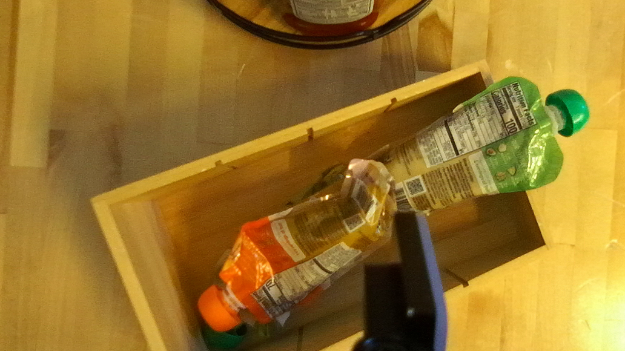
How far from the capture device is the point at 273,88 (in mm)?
506

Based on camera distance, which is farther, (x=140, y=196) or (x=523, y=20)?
(x=523, y=20)

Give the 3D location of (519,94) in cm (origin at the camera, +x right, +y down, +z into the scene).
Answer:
(14.2, -5.6, 42.9)

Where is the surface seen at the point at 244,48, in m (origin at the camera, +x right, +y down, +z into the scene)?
(-0.052, -0.100, 0.506)

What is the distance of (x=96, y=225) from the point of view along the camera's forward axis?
0.505 meters

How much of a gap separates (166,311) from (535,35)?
1.153 ft

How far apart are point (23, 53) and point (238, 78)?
0.543 feet

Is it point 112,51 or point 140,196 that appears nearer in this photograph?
point 140,196

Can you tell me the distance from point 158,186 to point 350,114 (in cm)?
12.9

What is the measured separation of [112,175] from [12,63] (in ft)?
0.377

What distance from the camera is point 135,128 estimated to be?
50.5cm

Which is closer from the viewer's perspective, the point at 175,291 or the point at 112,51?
the point at 175,291

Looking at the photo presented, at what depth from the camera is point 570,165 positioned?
1.656 ft

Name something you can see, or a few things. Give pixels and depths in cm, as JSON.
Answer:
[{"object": "orange-capped pouch", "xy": [303, 246], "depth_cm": 42.7}, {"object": "green pouch", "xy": [522, 137], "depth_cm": 43.0}]

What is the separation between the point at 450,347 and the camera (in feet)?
1.651

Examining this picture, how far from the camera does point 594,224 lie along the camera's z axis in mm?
504

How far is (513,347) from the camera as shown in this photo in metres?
0.503

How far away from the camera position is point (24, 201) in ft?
1.656
